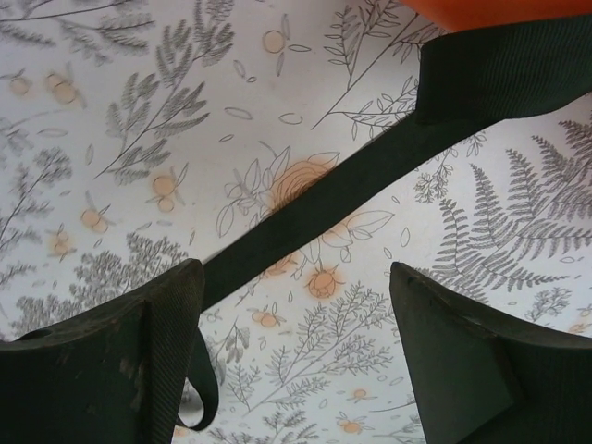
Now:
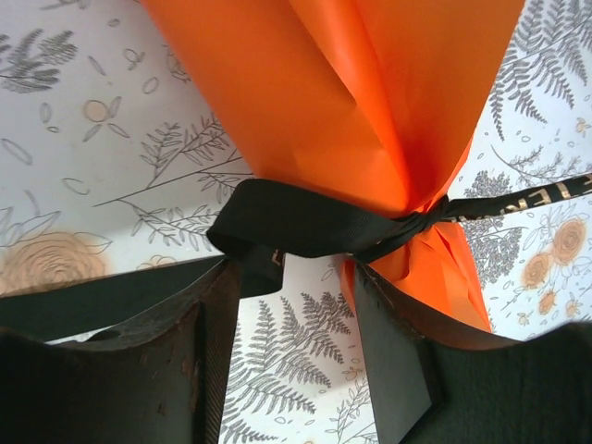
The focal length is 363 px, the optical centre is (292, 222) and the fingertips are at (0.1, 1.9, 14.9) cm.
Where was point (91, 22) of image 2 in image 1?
out of view
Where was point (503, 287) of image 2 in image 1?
out of view
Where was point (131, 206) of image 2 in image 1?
[342, 114]
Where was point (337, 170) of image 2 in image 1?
out of view
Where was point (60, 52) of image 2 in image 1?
[222, 4]
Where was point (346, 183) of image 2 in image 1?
out of view
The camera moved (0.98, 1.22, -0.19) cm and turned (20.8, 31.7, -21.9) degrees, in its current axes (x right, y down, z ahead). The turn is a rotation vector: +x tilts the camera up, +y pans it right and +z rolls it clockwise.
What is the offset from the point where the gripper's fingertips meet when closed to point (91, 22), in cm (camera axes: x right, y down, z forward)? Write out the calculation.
Same point in image 1: out of view, so can't triangulate
Estimated depth ≈ 14.8 cm
Right of the camera ≈ -8.3 cm
Down from the camera ≈ -8.3 cm
Offset = (right, down, depth) − fingertips = (-8.3, -8.3, 14.8) − (0.1, 1.9, 14.9) = (-8.4, -10.2, -0.1) cm
Is that point where the fingertips would close? no
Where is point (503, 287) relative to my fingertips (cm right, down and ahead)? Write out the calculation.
Same point in image 1: out of view, so can't triangulate
Estimated depth ≈ 28.2 cm
Right of the camera ≈ 16.6 cm
Down from the camera ≈ 5.1 cm
Offset = (right, down, depth) − fingertips = (16.6, 5.1, 28.2) − (0.1, 1.9, 14.9) = (16.5, 3.2, 13.3) cm
Is that point where the fingertips would close? no
